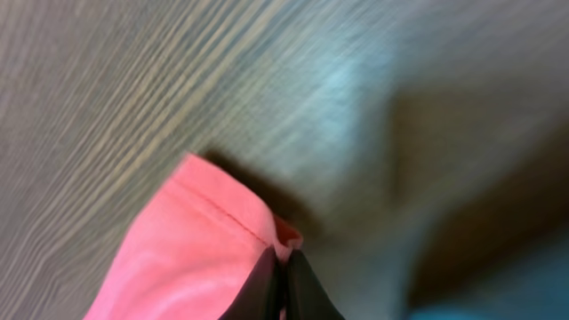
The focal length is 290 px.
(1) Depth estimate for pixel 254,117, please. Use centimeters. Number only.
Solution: 11.7
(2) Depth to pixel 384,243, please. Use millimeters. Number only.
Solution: 106
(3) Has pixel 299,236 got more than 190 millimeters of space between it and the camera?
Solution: No.
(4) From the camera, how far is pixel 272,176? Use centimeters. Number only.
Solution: 11.8
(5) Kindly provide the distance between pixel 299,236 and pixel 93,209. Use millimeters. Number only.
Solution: 124
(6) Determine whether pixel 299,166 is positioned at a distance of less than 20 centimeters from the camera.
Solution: Yes.
